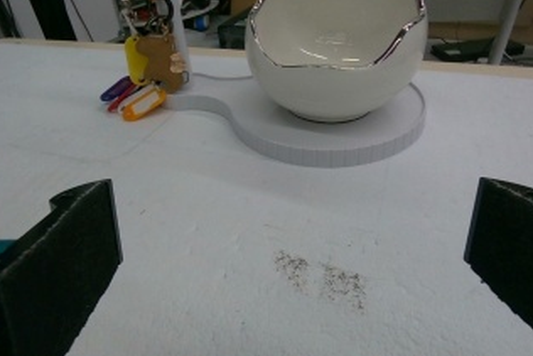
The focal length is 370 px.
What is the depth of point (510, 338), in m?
0.162
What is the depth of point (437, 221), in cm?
21.9
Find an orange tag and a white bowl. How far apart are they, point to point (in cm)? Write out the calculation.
Orange tag: pixel (147, 98), depth ≈ 35.4 cm
White bowl: pixel (336, 31), depth ≈ 32.0 cm
Gap in the image plane ≈ 18.2 cm
Depth gap = 35.4 - 32.0 = 3.4 cm
Distance = sqrt(gap in the image plane^2 + depth gap^2) = sqrt(18.2^2 + 3.4^2) = 18.5 cm
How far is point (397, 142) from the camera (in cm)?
27.2
